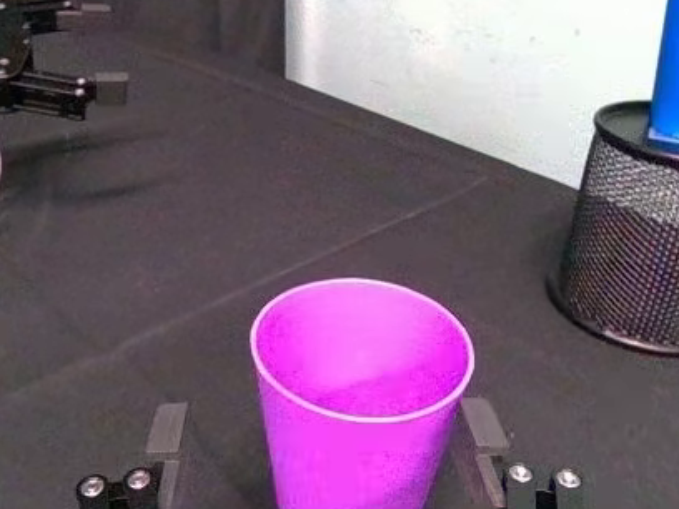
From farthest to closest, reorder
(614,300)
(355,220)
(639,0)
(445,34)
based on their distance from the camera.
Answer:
1. (445,34)
2. (639,0)
3. (355,220)
4. (614,300)

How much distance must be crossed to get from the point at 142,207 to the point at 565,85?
528mm

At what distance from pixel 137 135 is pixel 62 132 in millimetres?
65

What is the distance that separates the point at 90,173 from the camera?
464 millimetres

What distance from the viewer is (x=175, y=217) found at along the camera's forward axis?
416mm

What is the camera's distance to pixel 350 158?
509 mm

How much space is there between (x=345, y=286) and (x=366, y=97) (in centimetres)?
82.3

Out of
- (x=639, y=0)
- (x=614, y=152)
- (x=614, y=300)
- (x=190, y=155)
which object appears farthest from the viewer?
(x=639, y=0)

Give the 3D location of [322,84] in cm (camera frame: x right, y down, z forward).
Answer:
(-2.9, -28.3, 107.2)

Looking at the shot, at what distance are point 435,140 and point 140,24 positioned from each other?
1.675 feet

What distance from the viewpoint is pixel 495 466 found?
15.2 centimetres

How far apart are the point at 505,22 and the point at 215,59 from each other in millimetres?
344

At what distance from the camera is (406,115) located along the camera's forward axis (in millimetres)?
950

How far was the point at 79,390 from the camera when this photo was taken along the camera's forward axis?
27.9cm

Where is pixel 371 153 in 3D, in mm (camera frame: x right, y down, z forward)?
(25, -80, 520)

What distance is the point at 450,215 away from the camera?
43.8 centimetres

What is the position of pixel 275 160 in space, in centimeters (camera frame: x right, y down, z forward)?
(-5.0, -7.3, 50.0)

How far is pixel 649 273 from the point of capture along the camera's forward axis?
312 mm

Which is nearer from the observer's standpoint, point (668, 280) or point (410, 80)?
point (668, 280)

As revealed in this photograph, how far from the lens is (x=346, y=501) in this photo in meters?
0.19

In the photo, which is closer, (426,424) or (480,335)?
(426,424)

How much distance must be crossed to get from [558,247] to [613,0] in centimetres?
39.7

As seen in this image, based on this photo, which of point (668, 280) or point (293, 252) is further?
point (293, 252)
